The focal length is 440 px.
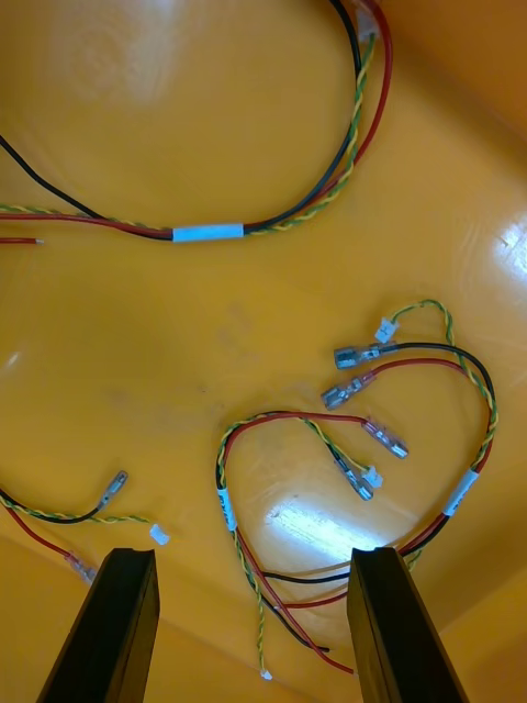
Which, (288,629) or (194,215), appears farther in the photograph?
(288,629)

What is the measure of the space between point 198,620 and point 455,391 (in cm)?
17.5

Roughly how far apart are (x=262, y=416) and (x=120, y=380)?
59 mm

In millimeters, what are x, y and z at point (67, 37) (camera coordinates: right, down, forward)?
(-57, -96, 131)

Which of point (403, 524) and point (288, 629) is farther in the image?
point (288, 629)

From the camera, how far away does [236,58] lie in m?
0.129

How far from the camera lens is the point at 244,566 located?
204mm

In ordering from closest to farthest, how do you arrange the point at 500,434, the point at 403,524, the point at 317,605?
1. the point at 500,434
2. the point at 403,524
3. the point at 317,605

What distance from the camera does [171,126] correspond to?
138mm

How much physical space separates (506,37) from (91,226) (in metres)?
0.131

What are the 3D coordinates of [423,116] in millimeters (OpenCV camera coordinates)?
(52, -72, 131)

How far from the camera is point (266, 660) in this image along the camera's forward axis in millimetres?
233

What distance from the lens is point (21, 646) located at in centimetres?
19.5

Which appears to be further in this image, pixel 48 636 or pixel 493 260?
pixel 48 636

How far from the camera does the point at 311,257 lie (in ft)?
0.492

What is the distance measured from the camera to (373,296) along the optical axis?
0.502ft

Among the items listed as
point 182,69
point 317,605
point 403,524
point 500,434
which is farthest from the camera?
point 317,605

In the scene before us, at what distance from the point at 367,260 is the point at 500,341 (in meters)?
0.057

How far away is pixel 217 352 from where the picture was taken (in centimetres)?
16.6

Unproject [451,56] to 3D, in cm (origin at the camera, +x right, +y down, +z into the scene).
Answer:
(5.4, -8.1, 11.8)

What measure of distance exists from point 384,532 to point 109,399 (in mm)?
134

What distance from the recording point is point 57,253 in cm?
15.7

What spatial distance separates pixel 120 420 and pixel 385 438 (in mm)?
109
